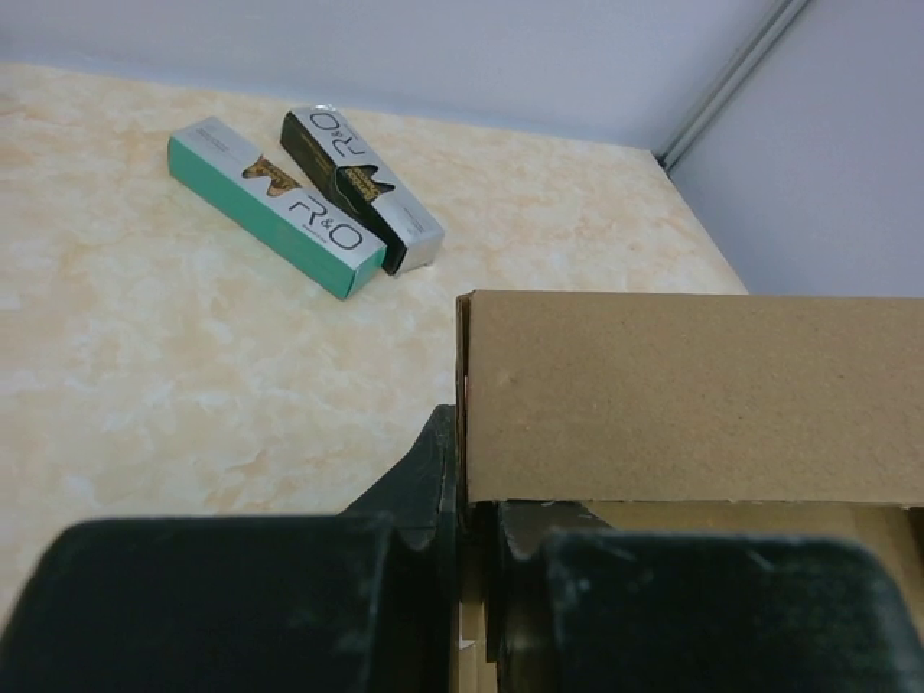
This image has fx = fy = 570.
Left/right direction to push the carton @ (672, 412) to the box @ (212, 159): left.
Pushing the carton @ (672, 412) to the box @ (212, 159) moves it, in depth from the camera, farther
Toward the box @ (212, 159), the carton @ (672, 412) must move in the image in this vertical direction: up.
